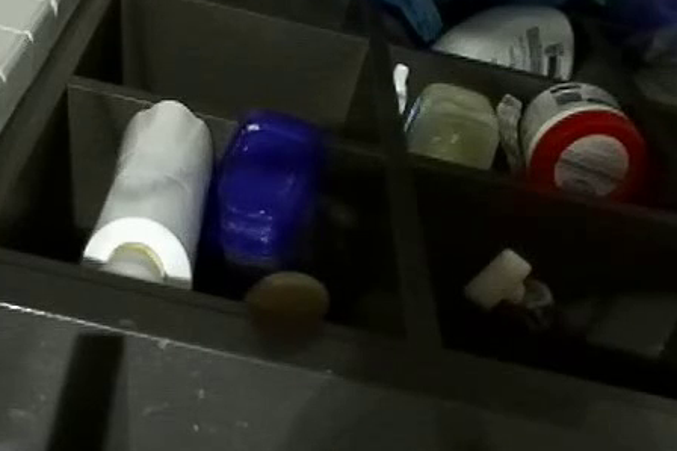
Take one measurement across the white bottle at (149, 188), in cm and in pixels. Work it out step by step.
Real span ≈ 6.0 cm
Opposite edges: (113, 180), (203, 200)
Apparent span = sqrt((203 - 113)^2 + (200 - 180)^2) = 92 px
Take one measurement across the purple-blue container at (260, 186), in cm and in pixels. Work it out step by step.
Real span ≈ 11.5 cm
Opposite edges: (248, 268), (279, 114)
Apparent span = sqrt((279 - 248)^2 + (268 - 114)^2) = 157 px
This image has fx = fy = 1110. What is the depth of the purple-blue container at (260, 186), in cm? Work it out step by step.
Depth = focal length * real span / apparent span = 1110 * 11.5 / 157 = 81.3 cm
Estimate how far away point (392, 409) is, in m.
0.546
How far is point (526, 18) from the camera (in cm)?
119.1
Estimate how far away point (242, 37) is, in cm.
103.8
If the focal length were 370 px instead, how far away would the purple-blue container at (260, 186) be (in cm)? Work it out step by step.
Depth = focal length * real span / apparent span = 370 * 11.5 / 157 = 27.1 cm
